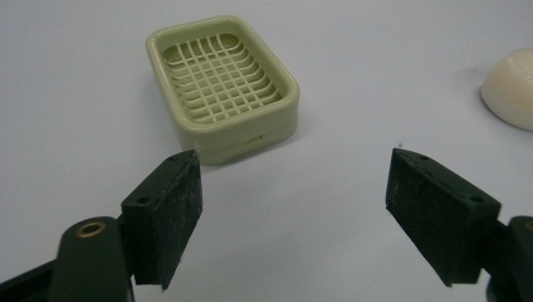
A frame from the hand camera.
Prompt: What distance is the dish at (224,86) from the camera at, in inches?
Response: ~8.0 inches

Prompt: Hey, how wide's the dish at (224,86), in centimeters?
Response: ~8.4 centimeters

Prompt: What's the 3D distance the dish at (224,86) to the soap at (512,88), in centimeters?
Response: ~21.1 centimeters

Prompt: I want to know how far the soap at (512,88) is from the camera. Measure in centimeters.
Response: ~19.8 centimeters

